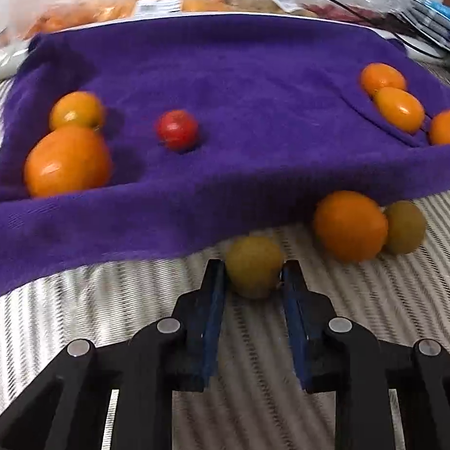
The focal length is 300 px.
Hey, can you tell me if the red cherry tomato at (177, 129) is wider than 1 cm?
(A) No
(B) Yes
B
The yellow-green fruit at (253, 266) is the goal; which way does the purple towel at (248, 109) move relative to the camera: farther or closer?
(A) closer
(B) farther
A
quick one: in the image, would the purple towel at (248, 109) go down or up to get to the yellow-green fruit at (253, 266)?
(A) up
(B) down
B
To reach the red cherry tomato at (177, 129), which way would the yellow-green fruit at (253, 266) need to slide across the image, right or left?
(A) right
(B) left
B
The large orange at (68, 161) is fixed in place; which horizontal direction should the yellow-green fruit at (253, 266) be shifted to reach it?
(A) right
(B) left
B
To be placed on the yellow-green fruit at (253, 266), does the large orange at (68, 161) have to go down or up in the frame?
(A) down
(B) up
A
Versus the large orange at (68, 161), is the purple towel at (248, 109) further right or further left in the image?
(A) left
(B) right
B
